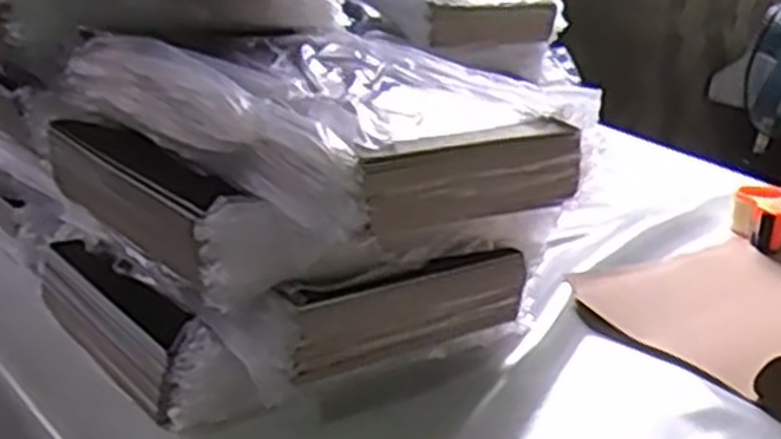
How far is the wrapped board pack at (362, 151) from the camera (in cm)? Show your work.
Edges: (67, 59), (574, 192)
True size: about 48.3 cm
Size in pixels = sqrt((574 - 67)^2 + (192 - 59)^2) = 524 px
Focal length: about 920 px
Depth = focal length * true size / size in pixels = 920 * 48.3 / 524 = 84.8 cm
